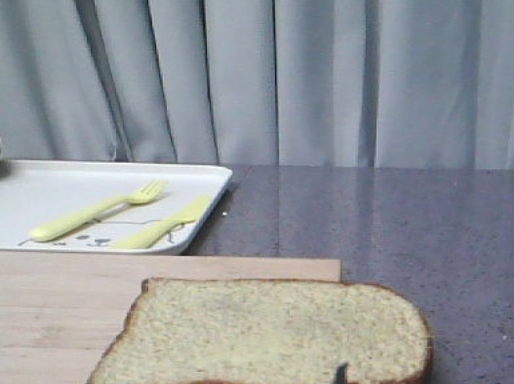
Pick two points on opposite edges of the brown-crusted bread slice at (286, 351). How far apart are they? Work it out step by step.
Actual size ≈ 14.1 cm
Endpoints: (103, 356), (431, 348)
Size in the image = sqrt((431 - 103)^2 + (356 - 348)^2) = 328 px
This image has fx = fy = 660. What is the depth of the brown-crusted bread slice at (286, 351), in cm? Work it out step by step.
Depth = focal length * actual size / size in the image = 660 * 14.1 / 328 = 28.4 cm
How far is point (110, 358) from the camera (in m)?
0.276
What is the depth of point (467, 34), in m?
0.705
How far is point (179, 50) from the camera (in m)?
0.733
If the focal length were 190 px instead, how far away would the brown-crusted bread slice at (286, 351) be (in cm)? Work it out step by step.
Depth = focal length * actual size / size in the image = 190 * 14.1 / 328 = 8.2 cm
